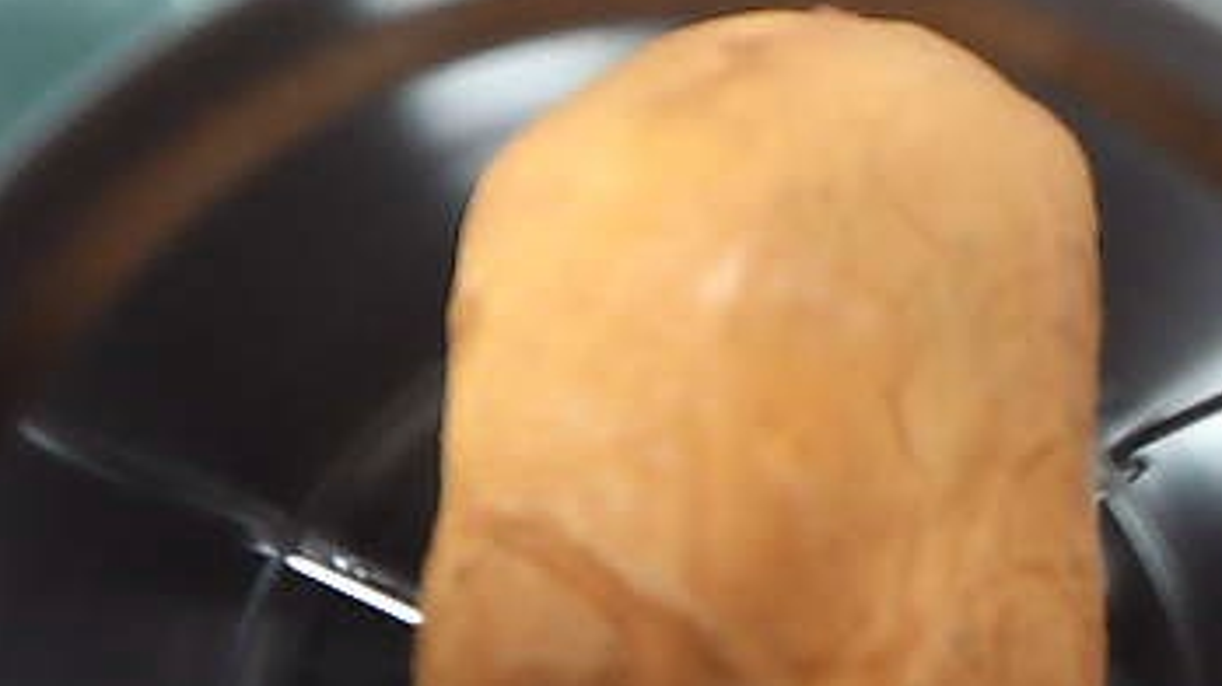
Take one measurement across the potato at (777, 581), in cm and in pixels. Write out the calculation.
Actual size: about 4.1 cm
Edges: (421, 581), (1104, 581)
Apparent size = 1104 - 421 = 683 px
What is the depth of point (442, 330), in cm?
16.1
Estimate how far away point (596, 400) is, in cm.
8.4
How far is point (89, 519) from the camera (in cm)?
14.3
